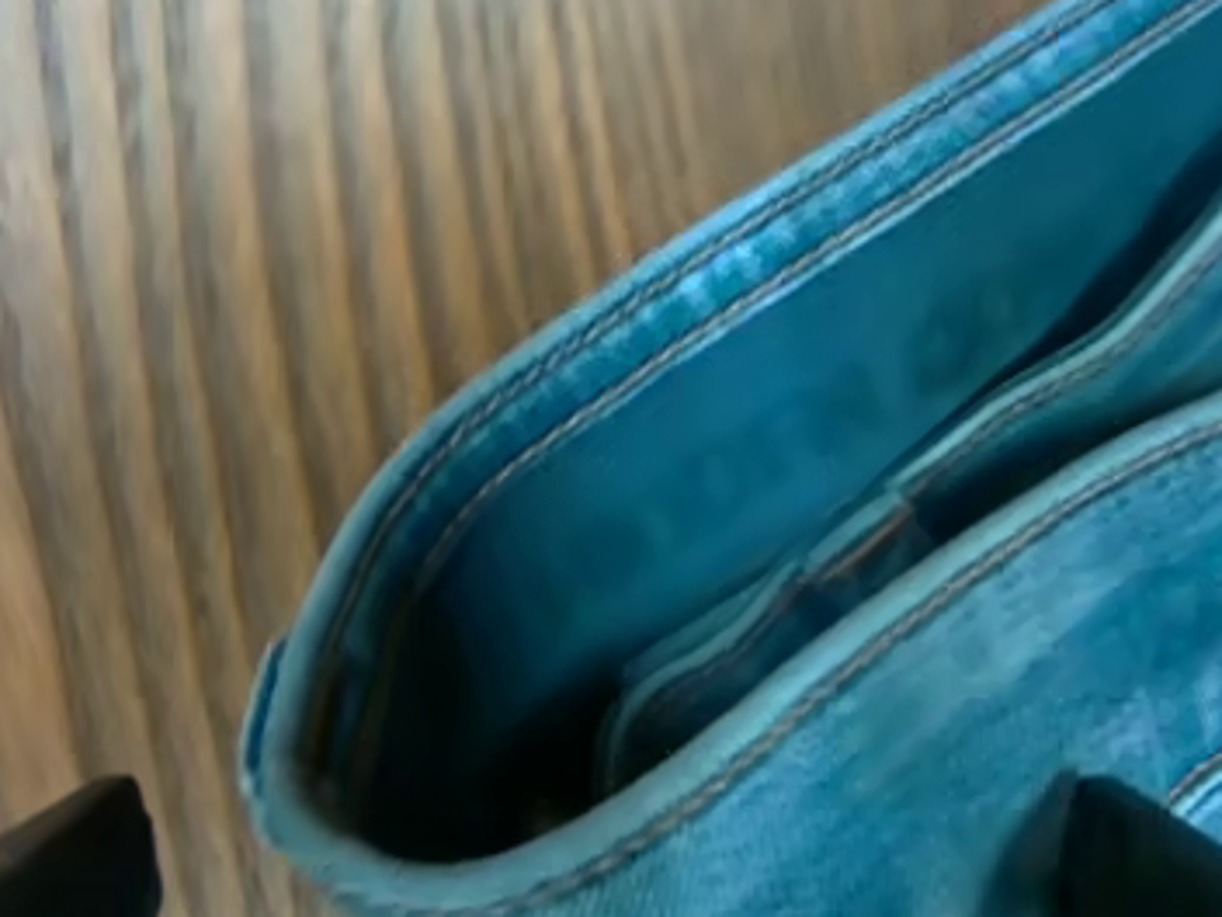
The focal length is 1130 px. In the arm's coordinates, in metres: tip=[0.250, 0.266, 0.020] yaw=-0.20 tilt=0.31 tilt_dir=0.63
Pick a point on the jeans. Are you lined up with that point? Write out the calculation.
Jeans: pixel (664, 606)
Spot straight below the gripper: (562, 715)
Gap right in the image ≈ 0.011 m
Gap up in the image ≈ 0.011 m
Image right, in the arm's axes = (cos(yaw), sin(yaw)) = (cos(-0.20), sin(-0.20)) = (0.980, -0.199)
Image up, in the arm's axes = (-sin(yaw), cos(yaw)) = (0.199, 0.980)
Move = gap right × image right + gap up × image up = 0.011 × (0.980, -0.199) + 0.011 × (0.199, 0.980) = (0.013, 0.009) m
New position = tip + move = (0.250, 0.266) + (0.013, 0.009) = (0.263, 0.275) m
Distance to move = √(0.013² + 0.009²) = 0.016 m
Lined up (within 0.02 m)? 0.016 < 0.02, so yes
